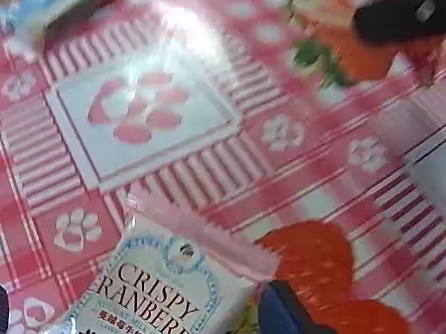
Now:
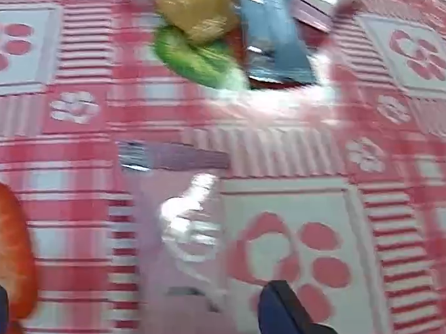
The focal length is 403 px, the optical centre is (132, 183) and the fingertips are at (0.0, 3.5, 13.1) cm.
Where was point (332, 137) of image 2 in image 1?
[149, 19]
